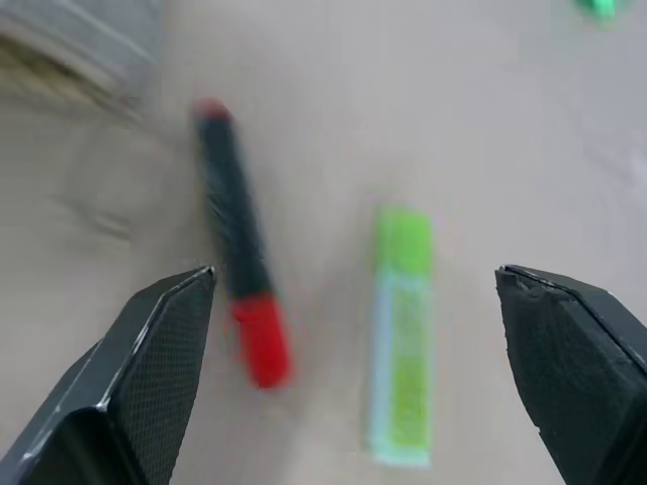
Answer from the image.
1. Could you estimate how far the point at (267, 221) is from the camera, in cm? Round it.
17
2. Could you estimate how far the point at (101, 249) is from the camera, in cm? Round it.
14
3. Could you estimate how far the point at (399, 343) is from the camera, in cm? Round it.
17
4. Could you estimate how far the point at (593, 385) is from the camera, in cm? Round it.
6
